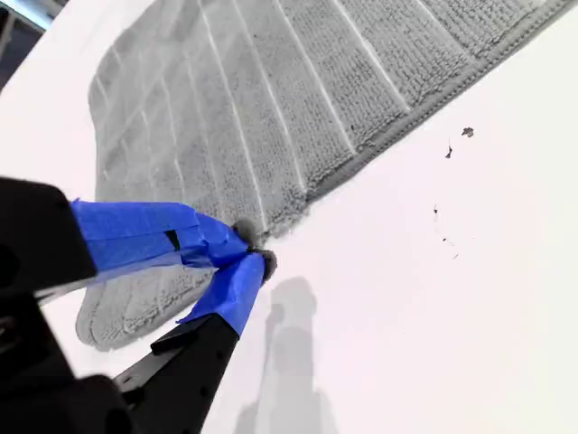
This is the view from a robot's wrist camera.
Seen from the camera, of the towel at pixel 271,89 and the surface at 555,61 the further one is the towel at pixel 271,89.
Of the surface at 118,148 and the surface at 325,82, the camera is farther from the surface at 118,148.
The surface at 559,212 is at a depth of 0.092 meters.
The surface at 53,66 appears at a camera distance of 0.406 meters.
Depth-wise, the surface at 142,122 exceeds the surface at 179,154 by 0.036 meters.
